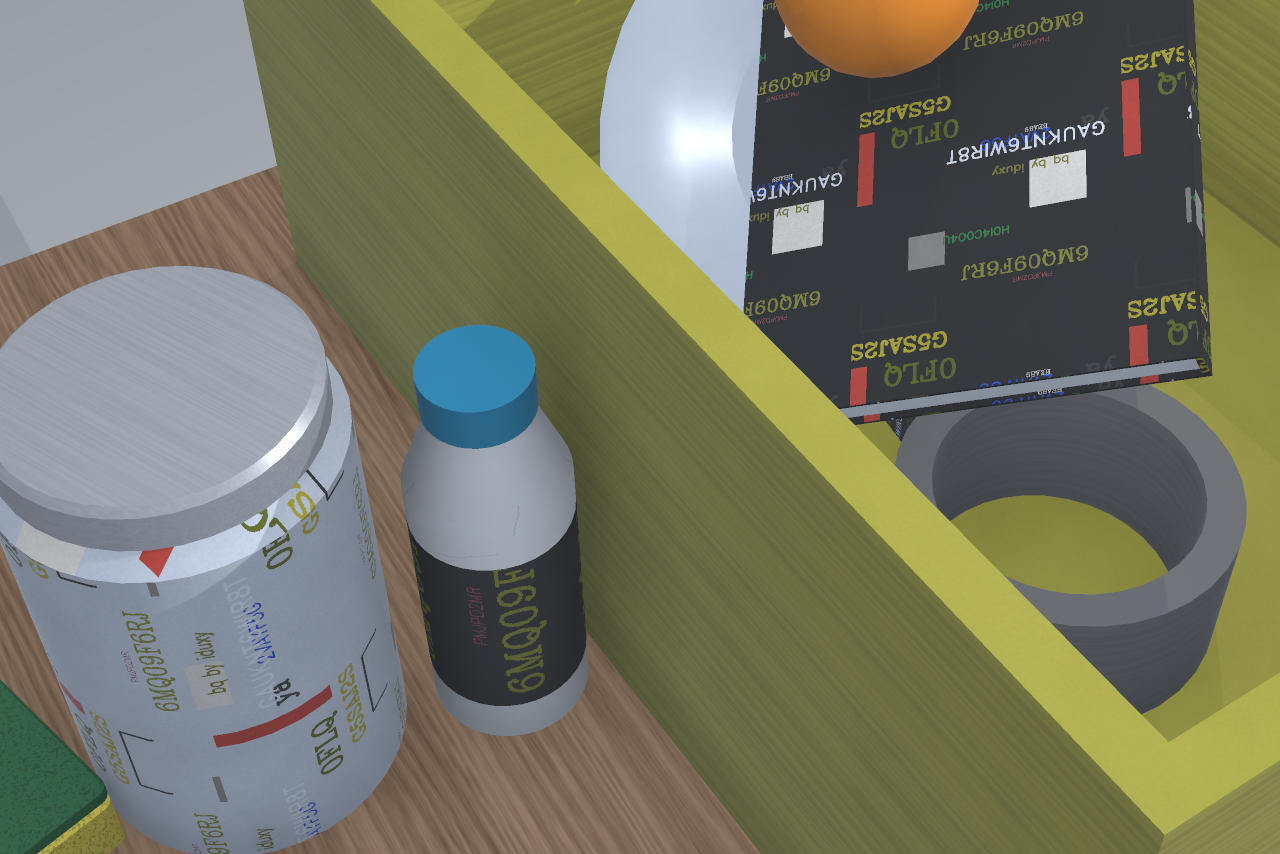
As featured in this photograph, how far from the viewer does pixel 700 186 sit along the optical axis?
2.107 feet

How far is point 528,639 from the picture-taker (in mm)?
529

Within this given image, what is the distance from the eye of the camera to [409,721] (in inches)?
22.22

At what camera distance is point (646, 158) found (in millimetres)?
644

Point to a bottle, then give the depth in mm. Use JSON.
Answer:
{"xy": [494, 536], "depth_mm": 495}

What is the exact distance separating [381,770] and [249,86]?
5.939 ft

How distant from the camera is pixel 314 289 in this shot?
688 mm

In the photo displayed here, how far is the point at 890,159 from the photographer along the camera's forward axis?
1.843ft

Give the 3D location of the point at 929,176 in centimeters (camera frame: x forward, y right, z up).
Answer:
(55.3, 8.1, 7.0)

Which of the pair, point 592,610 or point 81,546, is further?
point 592,610

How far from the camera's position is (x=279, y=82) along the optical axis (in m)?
0.620

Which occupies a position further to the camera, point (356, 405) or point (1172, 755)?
point (356, 405)

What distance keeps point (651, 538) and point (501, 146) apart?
4.17 inches

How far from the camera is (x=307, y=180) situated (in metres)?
0.640

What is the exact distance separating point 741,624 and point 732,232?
0.197m

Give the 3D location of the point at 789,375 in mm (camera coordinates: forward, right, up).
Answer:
(418, 32, 11)

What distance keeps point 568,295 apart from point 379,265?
0.146 meters

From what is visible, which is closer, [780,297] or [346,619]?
[346,619]
